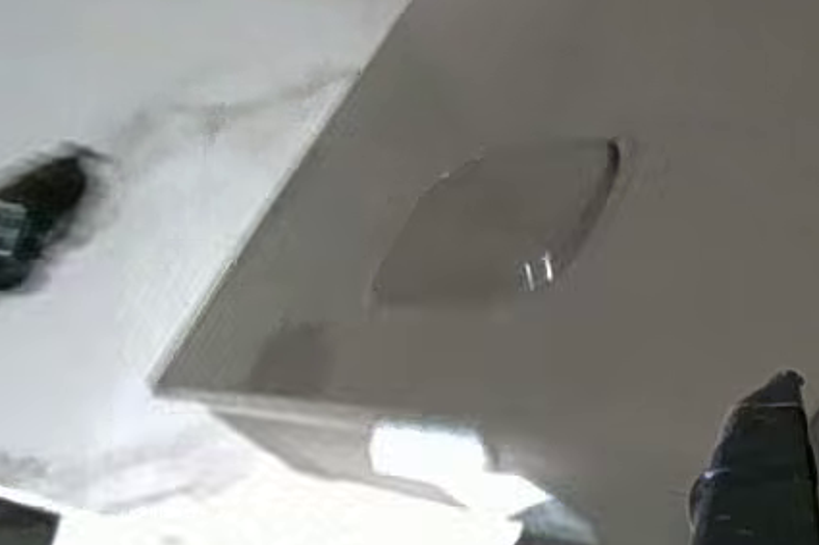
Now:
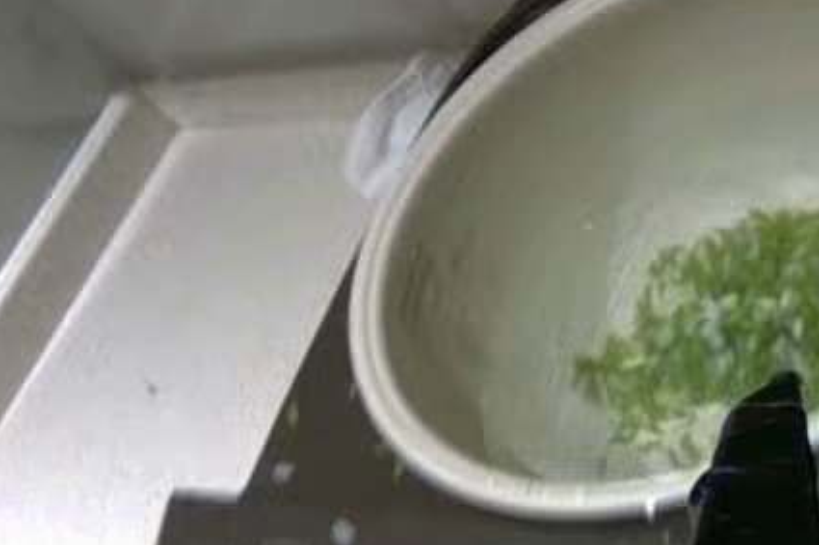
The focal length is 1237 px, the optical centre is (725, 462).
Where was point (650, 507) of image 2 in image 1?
out of view
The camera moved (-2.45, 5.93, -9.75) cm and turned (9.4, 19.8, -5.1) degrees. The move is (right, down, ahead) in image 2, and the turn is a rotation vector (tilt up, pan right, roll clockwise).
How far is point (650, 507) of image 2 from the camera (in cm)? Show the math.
Match in image 1: out of view, so can't triangulate
Depth by eye ≈ 31.4 cm
